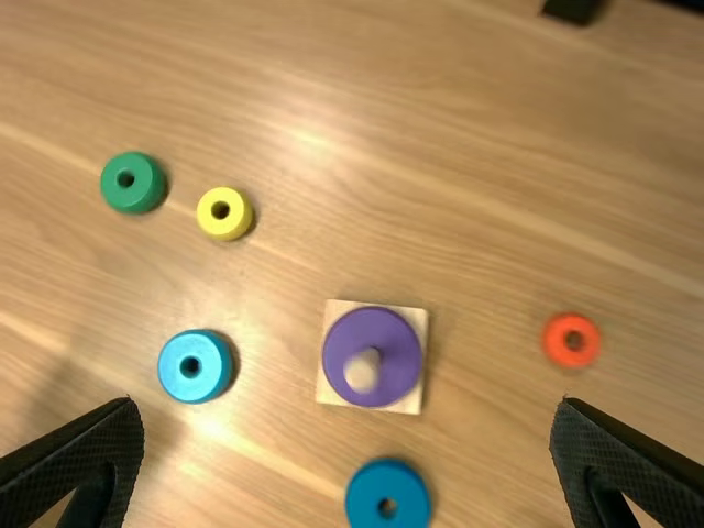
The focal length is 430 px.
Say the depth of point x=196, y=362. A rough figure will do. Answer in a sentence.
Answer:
I'd say 37 cm.
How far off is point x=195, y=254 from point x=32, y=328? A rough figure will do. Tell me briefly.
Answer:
Roughly 17 cm.
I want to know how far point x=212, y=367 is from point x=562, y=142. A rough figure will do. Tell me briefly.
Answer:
Close to 36 cm.
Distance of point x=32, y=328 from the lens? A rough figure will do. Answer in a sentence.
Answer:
I'd say 39 cm.
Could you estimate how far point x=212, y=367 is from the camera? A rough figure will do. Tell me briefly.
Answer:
Close to 36 cm.
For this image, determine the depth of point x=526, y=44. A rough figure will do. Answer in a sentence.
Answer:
I'd say 39 cm.
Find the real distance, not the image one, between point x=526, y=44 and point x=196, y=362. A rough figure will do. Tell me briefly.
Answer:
Roughly 41 cm in a straight line.
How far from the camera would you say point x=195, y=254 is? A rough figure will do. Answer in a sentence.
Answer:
It's about 39 cm away.
